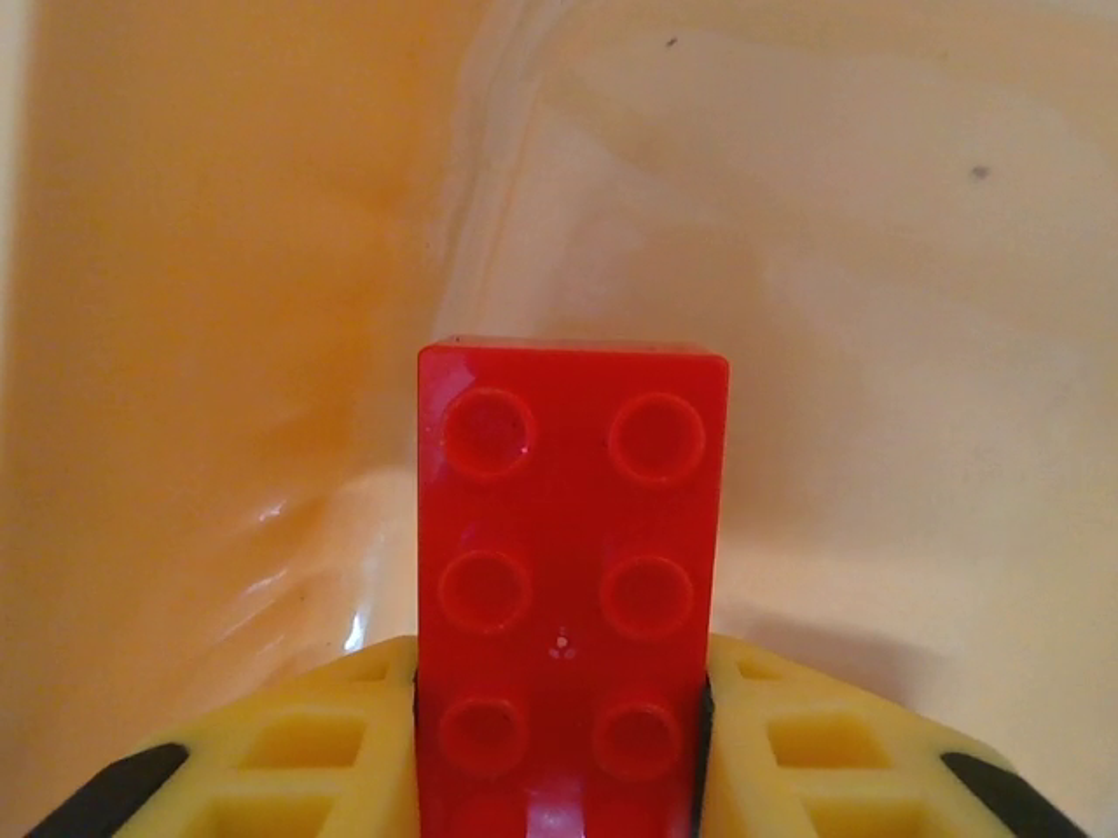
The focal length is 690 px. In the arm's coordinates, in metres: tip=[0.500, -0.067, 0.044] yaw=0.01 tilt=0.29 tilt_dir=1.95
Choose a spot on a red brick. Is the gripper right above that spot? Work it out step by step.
Red brick: at (575, 524)
Going straight down, the gripper lands at: (559, 674)
Error right in the image ~ 0.005 m
Error up in the image ~ 0.028 m
Image right, in the arm's axes = (cos(yaw), sin(yaw)) = (cos(0.01), sin(0.01)) = (1.000, 0.010)
Image up, in the arm's axes = (-sin(yaw), cos(yaw)) = (-0.010, 1.000)
Move = error right * image right + error up * image up = 0.005 * (1.000, 0.010) + 0.028 * (-0.010, 1.000) = (0.005, 0.028) m
Goal = tip + move = (0.500, -0.067) + (0.005, 0.028) = (0.505, -0.039) m
Distance to move = sqrt(0.005**2 + 0.028**2) = 0.028 m
Lined up (within 0.02 m)? 0.028 >= 0.02, so no
